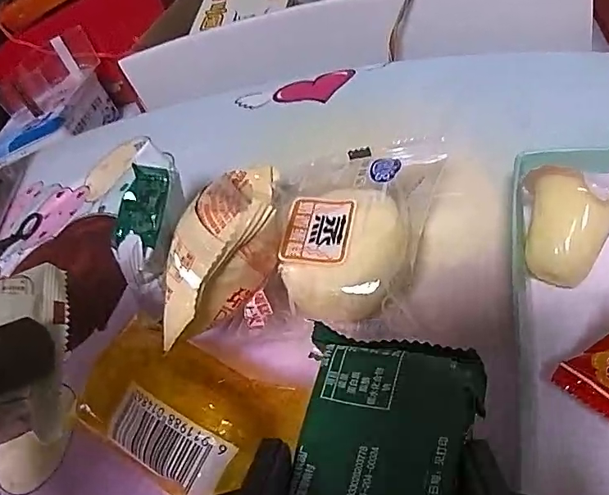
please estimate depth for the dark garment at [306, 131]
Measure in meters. Not found
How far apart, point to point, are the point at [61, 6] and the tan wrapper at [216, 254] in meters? 0.561
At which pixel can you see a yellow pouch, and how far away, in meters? [188, 414], 0.161 m
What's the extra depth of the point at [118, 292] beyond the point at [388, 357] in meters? 0.158
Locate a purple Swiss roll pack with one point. Not in view
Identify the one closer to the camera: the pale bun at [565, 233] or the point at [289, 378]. pale bun at [565, 233]
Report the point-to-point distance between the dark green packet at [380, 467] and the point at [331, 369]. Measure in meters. 0.028
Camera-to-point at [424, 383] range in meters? 0.112
